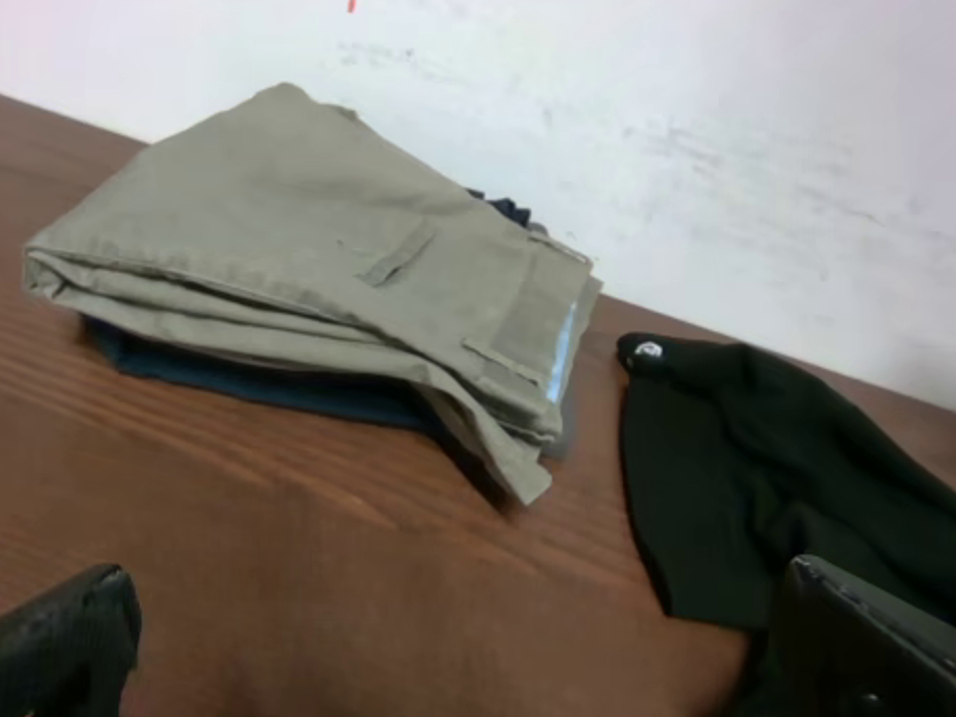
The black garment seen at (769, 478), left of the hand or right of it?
Right

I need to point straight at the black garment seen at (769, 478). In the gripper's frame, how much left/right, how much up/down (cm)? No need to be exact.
Right 19 centimetres; down 18 centimetres

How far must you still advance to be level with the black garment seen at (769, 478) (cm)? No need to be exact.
Around 27 centimetres

